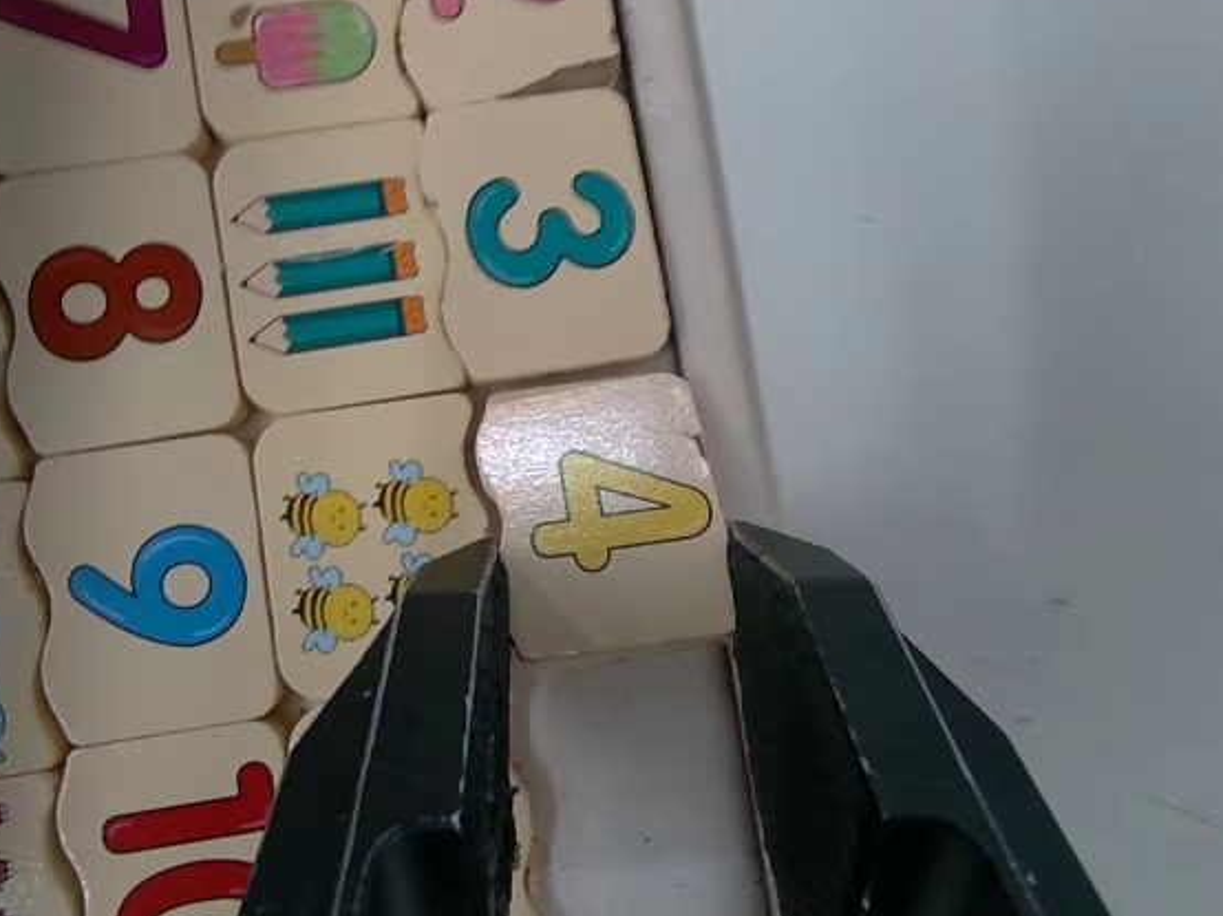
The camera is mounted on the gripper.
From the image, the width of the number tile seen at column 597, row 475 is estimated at 2.4 cm.
